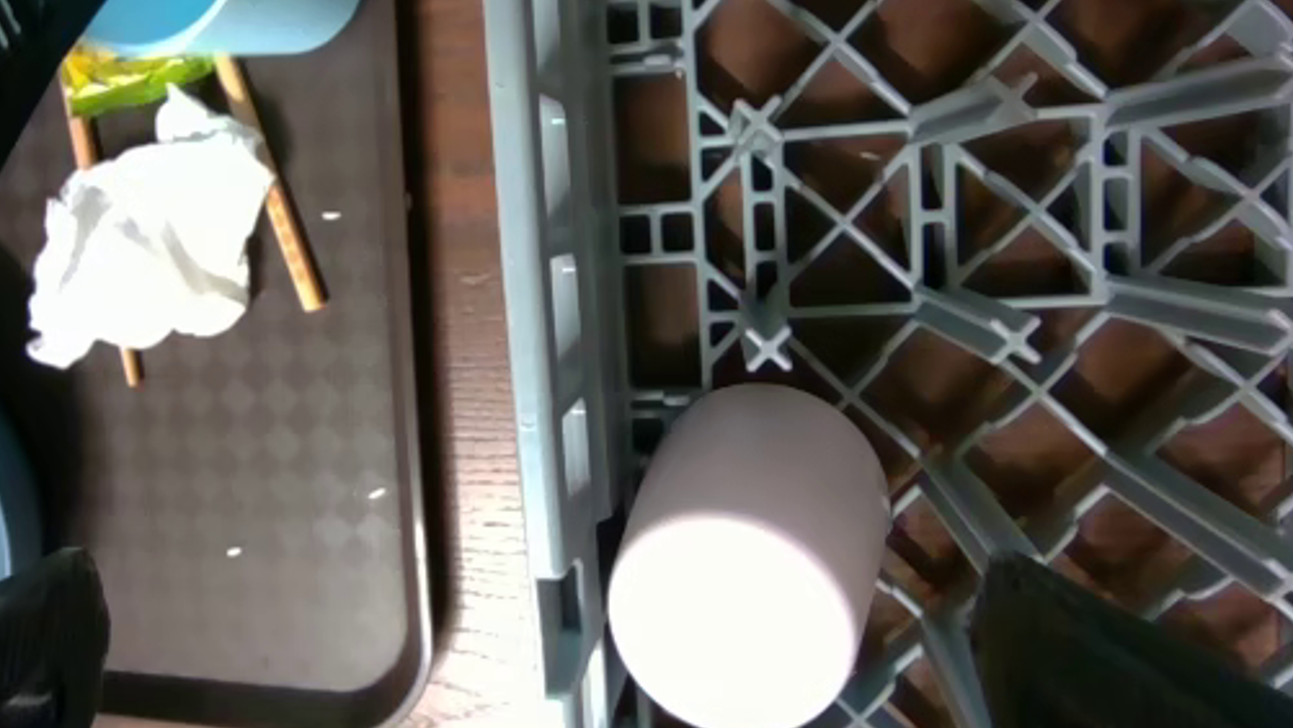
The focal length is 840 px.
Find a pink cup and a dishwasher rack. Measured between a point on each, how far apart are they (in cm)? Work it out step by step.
Pink cup: at (747, 553), depth ≈ 18.5 cm
Dishwasher rack: at (971, 192), depth ≈ 24.9 cm
Offset in the image plane ≈ 12.2 cm
Depth offset = 24.9 - 18.5 = 6.4 cm
Straight-line distance = sqrt(offset in the image plane^2 + depth offset^2) = sqrt(12.2^2 + 6.4^2) = 13.8 cm
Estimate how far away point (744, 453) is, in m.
0.209
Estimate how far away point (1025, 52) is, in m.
0.238
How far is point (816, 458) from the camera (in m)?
0.216
